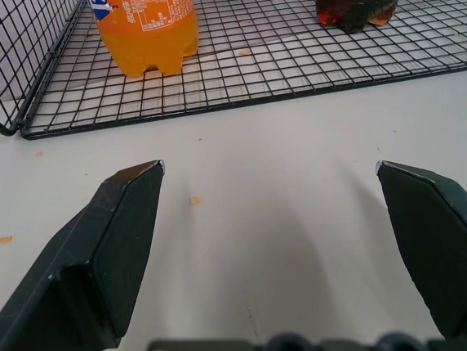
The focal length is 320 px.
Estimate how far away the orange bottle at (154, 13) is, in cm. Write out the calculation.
Real size ≈ 6.2 cm
Endpoints: (95, 18), (193, 11)
Size in the image = √((193 - 95)² + (18 - 11)²) = 98 px
Distance = focal length × real size / size in the image = 320 × 6.2 / 98 = 20.2 cm
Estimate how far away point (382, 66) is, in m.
0.213
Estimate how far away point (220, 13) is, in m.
0.302
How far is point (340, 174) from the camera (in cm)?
15.3
